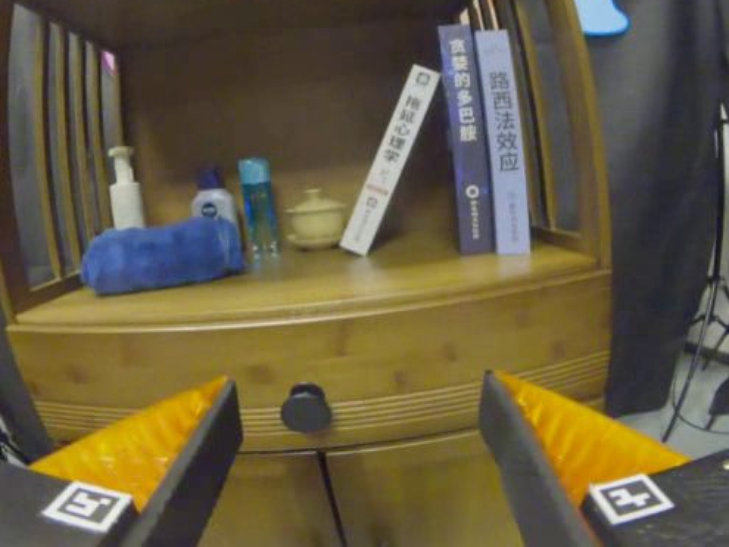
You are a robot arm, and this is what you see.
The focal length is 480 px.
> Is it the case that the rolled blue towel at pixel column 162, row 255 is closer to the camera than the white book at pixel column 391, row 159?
yes
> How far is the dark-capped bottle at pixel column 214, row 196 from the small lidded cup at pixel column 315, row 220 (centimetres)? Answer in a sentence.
From the dark-capped bottle at pixel column 214, row 196 to the small lidded cup at pixel column 315, row 220 it is 15.5 cm.
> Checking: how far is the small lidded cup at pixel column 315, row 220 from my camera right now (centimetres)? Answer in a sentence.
From where the picture was taken, the small lidded cup at pixel column 315, row 220 is about 60.2 cm away.
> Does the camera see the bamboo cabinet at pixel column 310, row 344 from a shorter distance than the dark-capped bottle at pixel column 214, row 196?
yes
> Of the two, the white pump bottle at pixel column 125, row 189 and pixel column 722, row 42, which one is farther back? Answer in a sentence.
Comparing how far the white pump bottle at pixel column 125, row 189 and pixel column 722, row 42 are from the camera, the farther is pixel column 722, row 42.
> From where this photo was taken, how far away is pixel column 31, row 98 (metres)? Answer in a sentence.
Pixel column 31, row 98 lies at roughly 0.628 m from the camera.
